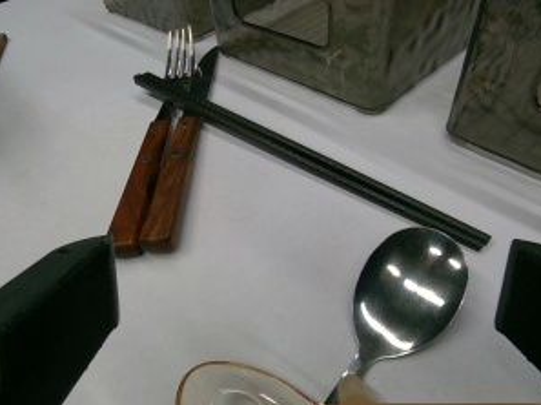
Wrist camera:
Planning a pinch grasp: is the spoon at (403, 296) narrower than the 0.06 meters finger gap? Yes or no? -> Yes.
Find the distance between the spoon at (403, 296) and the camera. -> 14.2 centimeters.
